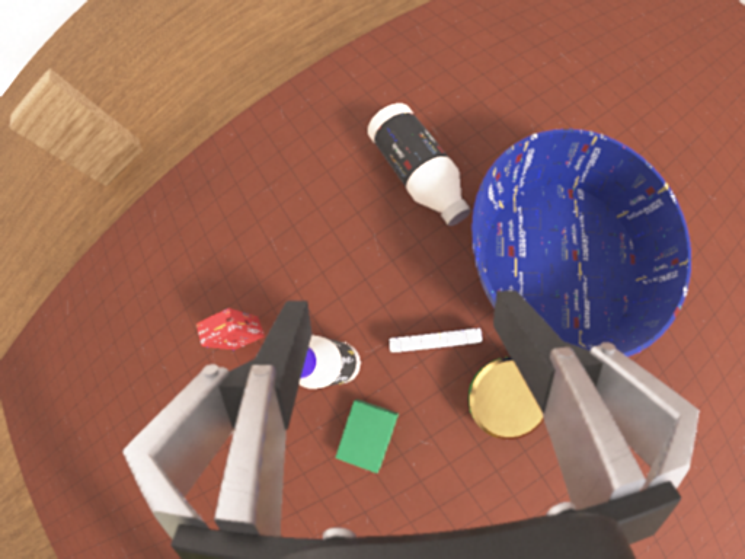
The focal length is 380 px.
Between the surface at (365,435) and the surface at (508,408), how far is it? 15.2 centimetres
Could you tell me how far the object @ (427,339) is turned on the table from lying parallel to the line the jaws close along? 3°
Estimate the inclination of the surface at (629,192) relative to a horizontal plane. 79°
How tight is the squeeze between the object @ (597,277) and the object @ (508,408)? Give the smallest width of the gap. 1.7 centimetres
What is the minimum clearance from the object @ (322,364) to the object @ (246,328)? 7.6 centimetres
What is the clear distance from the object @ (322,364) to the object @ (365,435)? 2.2 centimetres
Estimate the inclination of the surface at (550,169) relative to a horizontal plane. 77°
